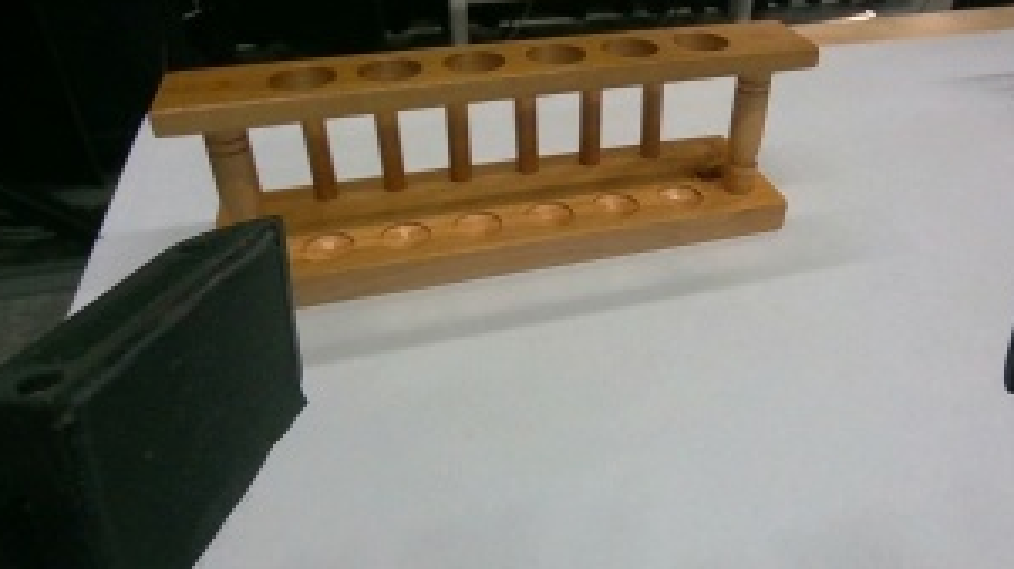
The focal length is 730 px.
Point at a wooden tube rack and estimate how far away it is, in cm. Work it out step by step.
Pixel: (412, 227)
Endpoints: (220, 190), (760, 138)
Span in the image = sqrt((760 - 220)^2 + (190 - 138)^2) = 542 px
Real span: about 21.3 cm
Depth = focal length * real span / span in the image = 730 * 21.3 / 542 = 28.7 cm
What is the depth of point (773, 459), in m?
0.226
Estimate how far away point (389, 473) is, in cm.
21.8
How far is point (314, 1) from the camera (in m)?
1.713
